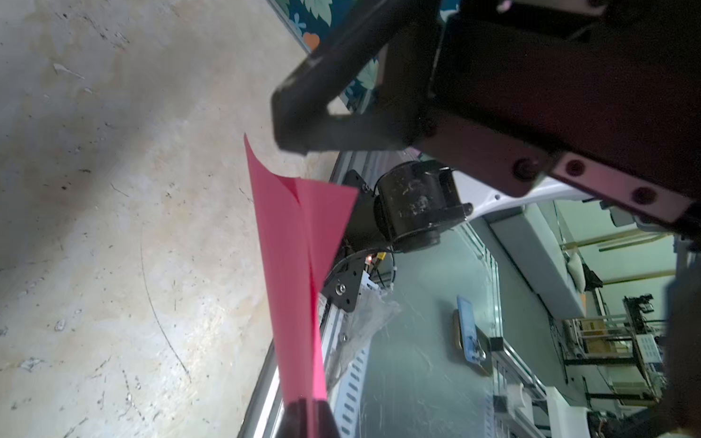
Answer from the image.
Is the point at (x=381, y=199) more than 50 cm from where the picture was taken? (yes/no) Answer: no
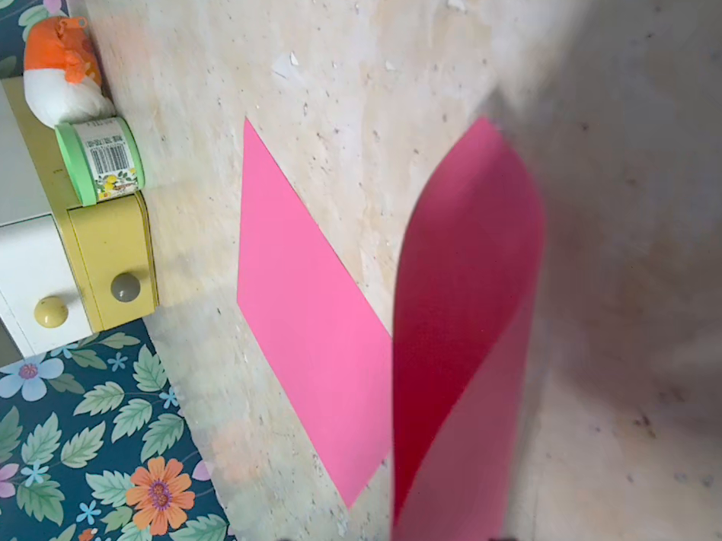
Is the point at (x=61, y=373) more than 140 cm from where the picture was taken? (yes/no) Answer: no
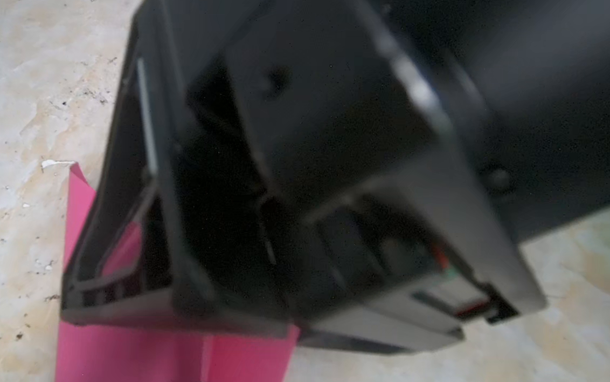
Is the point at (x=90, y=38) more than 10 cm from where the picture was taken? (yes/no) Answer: yes
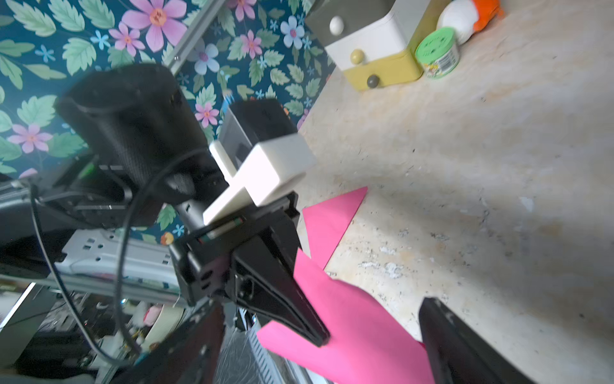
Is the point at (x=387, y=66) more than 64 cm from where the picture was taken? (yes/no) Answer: no
